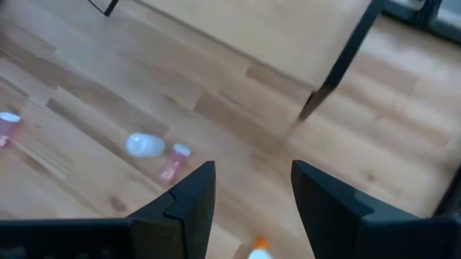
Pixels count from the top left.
- How far is the fingertip position from the shelf leg at (344, 61)?
- 12.9 cm
